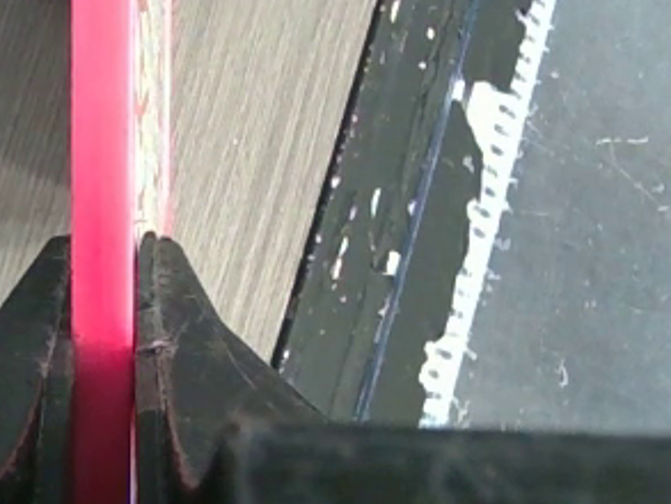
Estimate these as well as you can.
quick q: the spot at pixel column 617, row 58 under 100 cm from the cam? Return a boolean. True
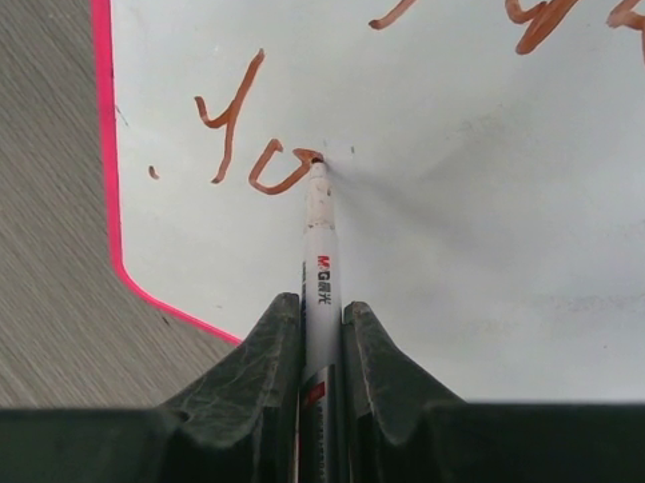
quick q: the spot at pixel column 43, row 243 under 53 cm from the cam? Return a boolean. True
